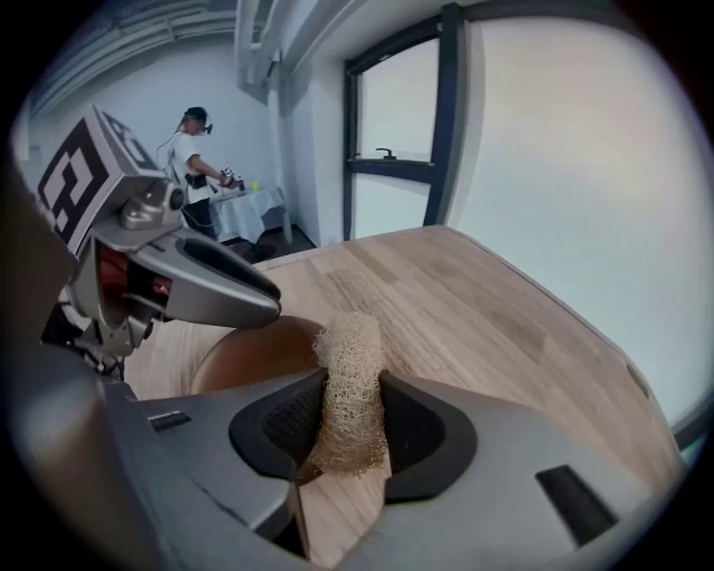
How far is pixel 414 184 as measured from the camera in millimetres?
826

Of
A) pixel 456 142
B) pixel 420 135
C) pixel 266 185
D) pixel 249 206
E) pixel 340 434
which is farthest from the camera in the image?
pixel 266 185

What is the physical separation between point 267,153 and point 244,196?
0.902m

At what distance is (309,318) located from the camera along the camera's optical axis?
0.625 feet

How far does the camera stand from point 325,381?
0.300 ft

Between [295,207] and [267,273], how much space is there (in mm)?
2147

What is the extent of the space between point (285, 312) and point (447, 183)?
32.37 inches

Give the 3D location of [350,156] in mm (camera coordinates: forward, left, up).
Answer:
(1150, 63, 1017)

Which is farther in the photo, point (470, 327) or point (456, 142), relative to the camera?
point (456, 142)

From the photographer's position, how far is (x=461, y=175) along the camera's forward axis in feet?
2.075

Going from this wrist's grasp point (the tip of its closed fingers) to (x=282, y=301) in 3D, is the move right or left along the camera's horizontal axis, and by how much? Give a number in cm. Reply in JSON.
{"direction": "left", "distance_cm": 9.3}

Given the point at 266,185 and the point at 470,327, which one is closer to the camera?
the point at 470,327

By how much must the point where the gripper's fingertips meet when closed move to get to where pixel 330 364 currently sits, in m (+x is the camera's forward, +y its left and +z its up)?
(-0.010, 0.010, 0.004)

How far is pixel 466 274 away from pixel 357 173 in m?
1.329

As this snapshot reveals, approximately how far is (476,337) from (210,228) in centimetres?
173.2

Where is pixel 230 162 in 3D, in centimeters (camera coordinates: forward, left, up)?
(133.6, 141.4, 134.7)

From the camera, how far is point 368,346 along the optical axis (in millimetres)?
102

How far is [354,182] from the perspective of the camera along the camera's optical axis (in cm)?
129.7

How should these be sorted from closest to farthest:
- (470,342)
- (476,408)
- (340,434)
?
(476,408)
(340,434)
(470,342)

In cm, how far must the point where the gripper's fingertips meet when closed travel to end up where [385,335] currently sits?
7.8

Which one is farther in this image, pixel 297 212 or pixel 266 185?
pixel 297 212

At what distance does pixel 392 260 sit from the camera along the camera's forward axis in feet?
0.981

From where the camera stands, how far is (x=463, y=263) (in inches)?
11.93

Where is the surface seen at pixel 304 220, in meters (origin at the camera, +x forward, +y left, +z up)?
(1.811, 0.630, 0.737)

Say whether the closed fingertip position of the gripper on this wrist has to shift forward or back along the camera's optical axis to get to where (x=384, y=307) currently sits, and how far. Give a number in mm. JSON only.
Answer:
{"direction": "forward", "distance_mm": 102}

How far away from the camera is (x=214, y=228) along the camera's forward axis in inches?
44.39

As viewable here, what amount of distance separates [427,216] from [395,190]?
338 millimetres
